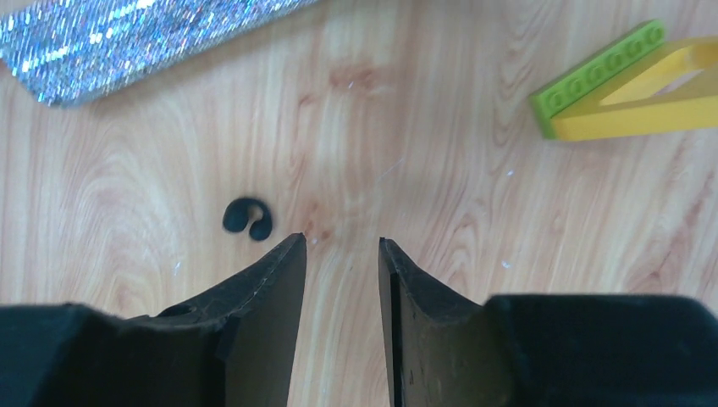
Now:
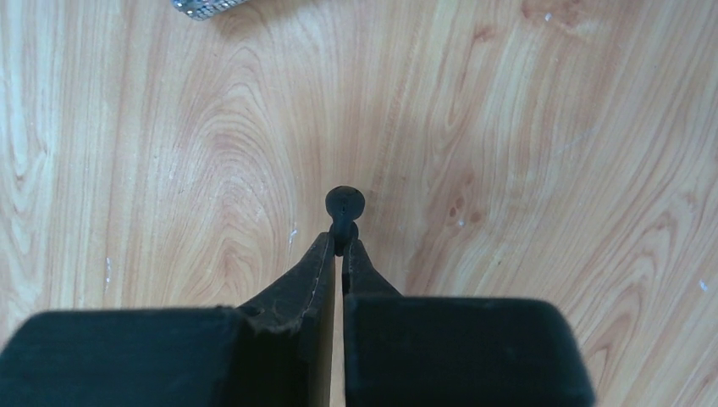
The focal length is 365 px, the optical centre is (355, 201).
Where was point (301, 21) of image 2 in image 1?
[161, 101]
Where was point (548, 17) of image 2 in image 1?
[351, 85]
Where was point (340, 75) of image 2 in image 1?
[199, 137]
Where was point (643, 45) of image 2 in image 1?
[422, 99]
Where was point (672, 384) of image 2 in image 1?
hidden
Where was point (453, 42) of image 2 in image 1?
[284, 107]
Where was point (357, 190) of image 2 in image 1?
[225, 225]
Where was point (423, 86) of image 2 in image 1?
[266, 140]
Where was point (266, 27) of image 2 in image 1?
[133, 107]
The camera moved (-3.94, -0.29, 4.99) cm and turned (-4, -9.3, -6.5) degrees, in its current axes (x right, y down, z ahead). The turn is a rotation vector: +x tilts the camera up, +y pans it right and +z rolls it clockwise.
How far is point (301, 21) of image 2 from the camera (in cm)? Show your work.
Same point in image 1: (161, 101)
Lens distortion: small
Without the rotation = (161, 101) rotated by (4, 9.3, 6.5) degrees = (241, 63)
Disparity in x = 241 - 301 = -60 px
Pixels from centre = 241 - 355 = -114 px
Depth = (focal length × move right - pixels from centre × move ahead) / disparity = (365 × (-3.94) - (-114) × 4.99) / (-60) = (-1438.1 - (-568.86)) / (-60) = -869.24 / (-60) = 14.5 cm
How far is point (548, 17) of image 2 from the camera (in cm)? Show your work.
Same point in image 1: (351, 85)
Lens distortion: small
Without the rotation = (351, 85) rotated by (4, 9.3, 6.5) degrees = (427, 58)
Disparity in x = 427 - 548 = -121 px
Pixels from centre = 427 - 355 = 72 px
Depth = (focal length × move right - pixels from centre × move ahead) / disparity = (365 × (-3.94) - 72 × 4.99) / (-121) = (-1438.1 - 359.28) / (-121) = -1797.38 / (-121) = 14.9 cm
